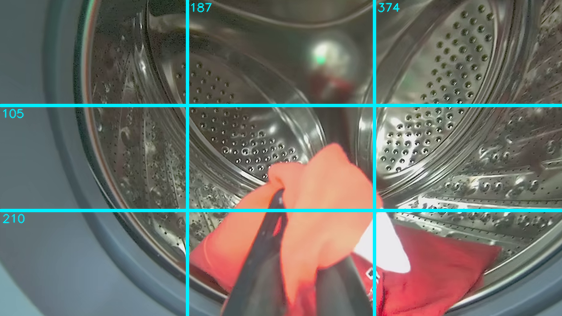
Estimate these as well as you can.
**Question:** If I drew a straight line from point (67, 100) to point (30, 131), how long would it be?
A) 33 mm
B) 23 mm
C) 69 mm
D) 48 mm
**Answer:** A

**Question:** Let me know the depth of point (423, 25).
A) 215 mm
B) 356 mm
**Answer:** B

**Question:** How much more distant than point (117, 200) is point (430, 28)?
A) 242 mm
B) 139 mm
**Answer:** B

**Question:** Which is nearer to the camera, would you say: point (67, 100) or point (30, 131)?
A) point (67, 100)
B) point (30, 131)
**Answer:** B

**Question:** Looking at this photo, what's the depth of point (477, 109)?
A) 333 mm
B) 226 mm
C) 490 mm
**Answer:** A

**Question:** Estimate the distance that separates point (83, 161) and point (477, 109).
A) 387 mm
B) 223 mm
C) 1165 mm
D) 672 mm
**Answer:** A

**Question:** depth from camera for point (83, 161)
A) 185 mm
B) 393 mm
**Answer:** A

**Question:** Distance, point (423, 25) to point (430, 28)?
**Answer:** 9 mm

